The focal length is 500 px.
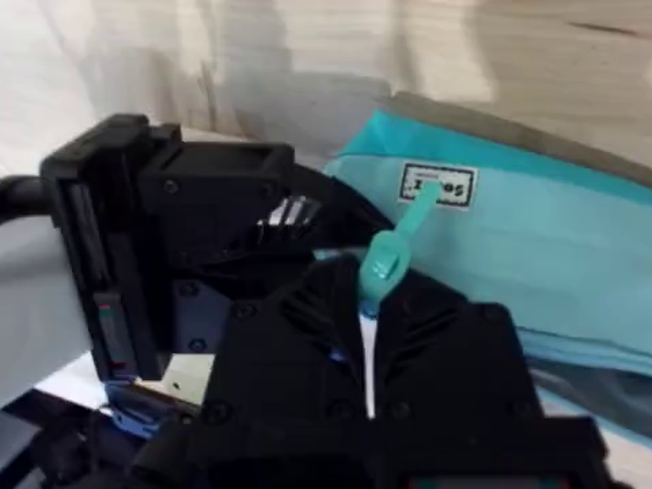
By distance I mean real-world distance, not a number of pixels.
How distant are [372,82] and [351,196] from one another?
0.093 m

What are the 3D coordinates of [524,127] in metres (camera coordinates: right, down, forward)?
(0.103, -0.061, 0.250)

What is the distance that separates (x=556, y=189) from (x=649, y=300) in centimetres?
6.1

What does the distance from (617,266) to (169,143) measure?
0.195m

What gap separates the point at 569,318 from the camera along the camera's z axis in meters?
0.210

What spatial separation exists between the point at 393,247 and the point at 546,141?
127mm

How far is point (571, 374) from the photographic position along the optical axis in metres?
0.213

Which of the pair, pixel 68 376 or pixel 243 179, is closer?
pixel 243 179

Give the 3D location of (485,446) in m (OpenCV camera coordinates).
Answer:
(0.033, 0.042, 0.102)

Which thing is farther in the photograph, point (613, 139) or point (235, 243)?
point (613, 139)

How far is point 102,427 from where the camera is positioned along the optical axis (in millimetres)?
576

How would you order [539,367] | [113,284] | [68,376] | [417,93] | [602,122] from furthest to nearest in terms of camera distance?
[68,376], [417,93], [602,122], [539,367], [113,284]

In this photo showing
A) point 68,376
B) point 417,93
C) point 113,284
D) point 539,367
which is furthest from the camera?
point 68,376

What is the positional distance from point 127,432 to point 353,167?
1.505 ft

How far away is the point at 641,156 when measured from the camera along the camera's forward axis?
0.235 m

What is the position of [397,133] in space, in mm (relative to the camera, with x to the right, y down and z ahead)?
(36, -56, 248)

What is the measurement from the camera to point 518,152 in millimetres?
233

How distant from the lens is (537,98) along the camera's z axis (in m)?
0.241

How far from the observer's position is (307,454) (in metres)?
0.104

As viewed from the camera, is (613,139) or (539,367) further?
(613,139)

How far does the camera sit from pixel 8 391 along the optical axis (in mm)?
181

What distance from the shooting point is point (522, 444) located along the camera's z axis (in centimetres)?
10.2

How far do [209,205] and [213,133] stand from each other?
150 millimetres
